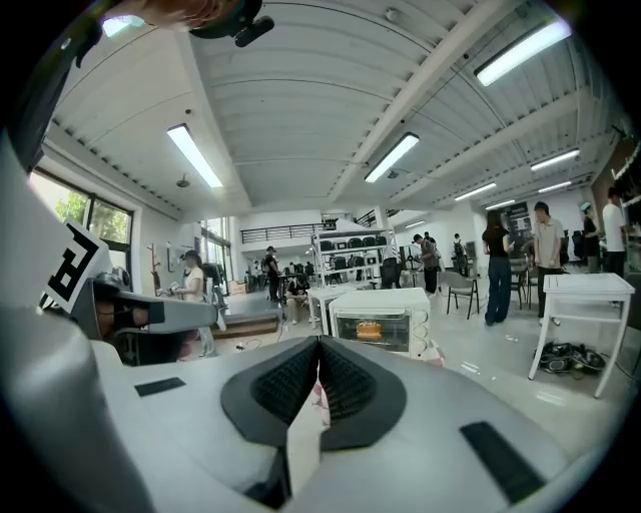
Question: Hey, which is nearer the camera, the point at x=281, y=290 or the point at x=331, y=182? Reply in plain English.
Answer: The nearer to the camera, of the point at x=281, y=290 and the point at x=331, y=182, is the point at x=331, y=182.

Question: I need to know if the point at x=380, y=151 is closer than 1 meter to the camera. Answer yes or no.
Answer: No

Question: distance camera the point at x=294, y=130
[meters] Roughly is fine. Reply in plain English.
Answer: The z-distance from the camera to the point at x=294, y=130 is 1.6 meters.

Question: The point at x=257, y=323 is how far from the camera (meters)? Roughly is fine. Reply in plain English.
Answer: The photo places the point at x=257, y=323 at a depth of 2.9 meters.

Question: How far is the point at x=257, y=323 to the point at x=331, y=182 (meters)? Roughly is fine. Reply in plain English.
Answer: The distance from the point at x=257, y=323 to the point at x=331, y=182 is 3.4 meters.

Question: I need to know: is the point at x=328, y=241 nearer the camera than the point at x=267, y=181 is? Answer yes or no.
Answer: No

